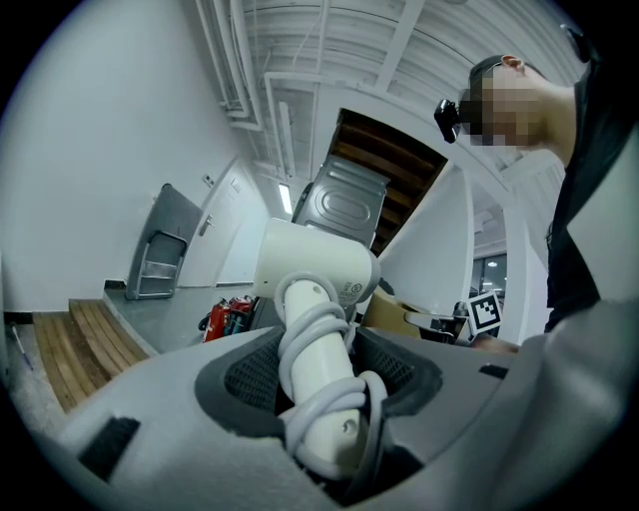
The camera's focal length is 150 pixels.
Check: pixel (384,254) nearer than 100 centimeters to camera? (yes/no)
No

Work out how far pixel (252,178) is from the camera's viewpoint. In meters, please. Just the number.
2.566

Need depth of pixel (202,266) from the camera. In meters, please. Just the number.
2.080

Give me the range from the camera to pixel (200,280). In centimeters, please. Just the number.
211.0

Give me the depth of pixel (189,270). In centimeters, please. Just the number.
180.1

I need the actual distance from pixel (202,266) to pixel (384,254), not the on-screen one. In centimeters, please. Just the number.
312.5

